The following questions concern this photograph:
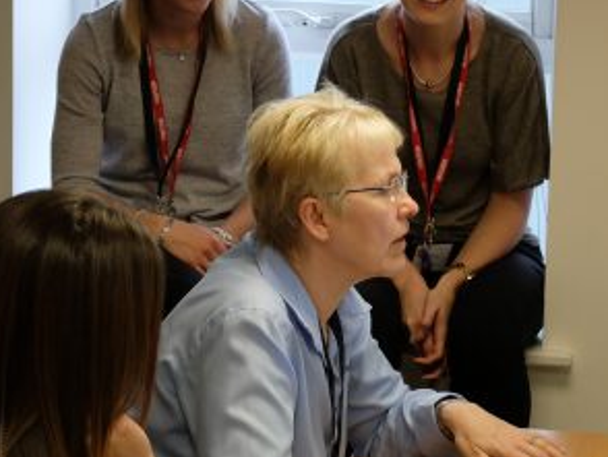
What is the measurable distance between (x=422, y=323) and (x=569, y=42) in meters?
0.70

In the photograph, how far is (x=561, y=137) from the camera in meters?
3.86

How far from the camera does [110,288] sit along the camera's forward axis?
183 cm

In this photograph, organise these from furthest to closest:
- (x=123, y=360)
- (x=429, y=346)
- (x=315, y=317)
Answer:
(x=429, y=346) → (x=315, y=317) → (x=123, y=360)

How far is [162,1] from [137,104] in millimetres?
240

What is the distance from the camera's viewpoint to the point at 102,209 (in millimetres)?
1886

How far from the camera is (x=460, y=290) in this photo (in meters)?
3.79

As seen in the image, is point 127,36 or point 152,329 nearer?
point 152,329

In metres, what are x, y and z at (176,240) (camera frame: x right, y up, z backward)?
(-0.27, -0.03, -3.76)

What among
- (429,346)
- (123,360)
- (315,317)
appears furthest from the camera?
(429,346)

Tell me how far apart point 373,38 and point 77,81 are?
670mm

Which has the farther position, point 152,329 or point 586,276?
point 586,276

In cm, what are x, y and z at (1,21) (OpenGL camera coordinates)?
(-70, 48, -402)

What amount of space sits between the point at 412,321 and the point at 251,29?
799 mm

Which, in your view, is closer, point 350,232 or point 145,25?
point 350,232

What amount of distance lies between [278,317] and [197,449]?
0.21 m

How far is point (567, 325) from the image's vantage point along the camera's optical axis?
12.9ft

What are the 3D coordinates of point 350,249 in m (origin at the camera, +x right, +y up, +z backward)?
(0.07, -0.03, -2.54)

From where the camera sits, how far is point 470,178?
3.92m

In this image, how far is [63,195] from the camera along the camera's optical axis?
1.90m

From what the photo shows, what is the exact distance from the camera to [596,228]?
389 cm

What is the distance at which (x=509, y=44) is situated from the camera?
3.89 m

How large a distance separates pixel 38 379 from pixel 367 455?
36.2 inches
